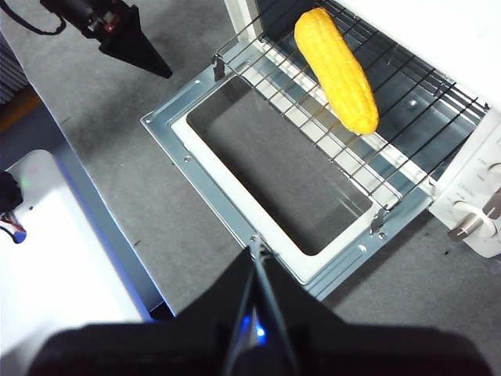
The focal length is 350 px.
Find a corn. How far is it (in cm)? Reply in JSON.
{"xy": [337, 70], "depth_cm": 33.5}
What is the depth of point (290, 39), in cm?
43.5
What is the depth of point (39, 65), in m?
0.55
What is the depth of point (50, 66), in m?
0.54
